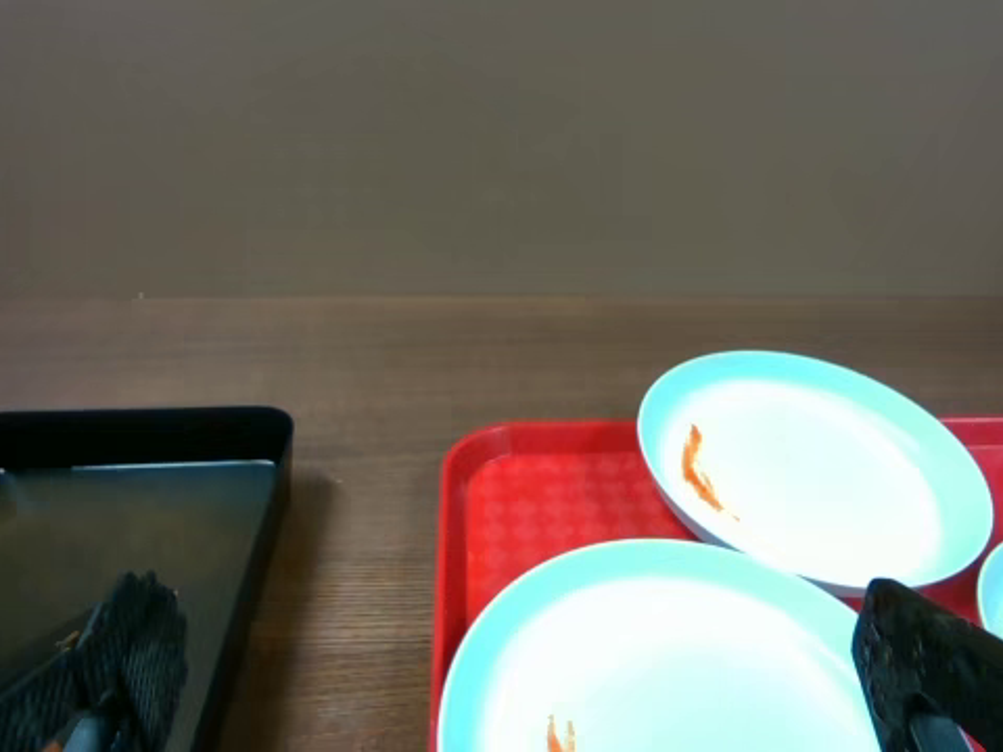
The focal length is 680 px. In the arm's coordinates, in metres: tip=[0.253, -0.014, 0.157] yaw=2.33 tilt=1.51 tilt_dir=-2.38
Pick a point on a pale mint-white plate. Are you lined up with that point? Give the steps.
Pale mint-white plate: at (849, 487)
Where the gripper would land if it went straight down: below the image
Offset right in the image ≈ 0.191 m
Offset up in the image ≈ 0.236 m
Image right, in the arm's axes = (cos(yaw), sin(yaw)) = (cos(2.33), sin(2.33)) = (-0.688, 0.725)
Image up, in the arm's axes = (-sin(yaw), cos(yaw)) = (-0.725, -0.688)
Move = offset right × image right + offset up × image up = 0.191 × (-0.688, 0.725) + 0.236 × (-0.725, -0.688) = (-0.303, -0.024) m
Goal = tip + move = (0.253, -0.014) + (-0.303, -0.024) = (-0.050, -0.038) m
Length of the move = √((-0.303)² + (-0.024)²) = 0.304 m
Lined up (within 0.02 m)? 0.304 ≥ 0.02, so no
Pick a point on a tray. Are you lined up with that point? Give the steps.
Tray: at (548, 491)
Where the gripper would land if it went straight down: below the image
Offset right in the image ≈ 0.021 m
Offset up in the image ≈ 0.231 m
Image right, in the arm's axes = (cos(yaw), sin(yaw)) = (cos(2.33), sin(2.33)) = (-0.688, 0.725)
Image up, in the arm's axes = (-sin(yaw), cos(yaw)) = (-0.725, -0.688)
Move = offset right × image right + offset up × image up = 0.021 × (-0.688, 0.725) + 0.231 × (-0.725, -0.688) = (-0.182, -0.144) m
Goal = tip + move = (0.253, -0.014) + (-0.182, -0.144) = (0.071, -0.158) m
Length of the move = √((-0.182)² + (-0.144)²) = 0.232 m
Lined up (within 0.02 m)? 0.232 ≥ 0.02, so no
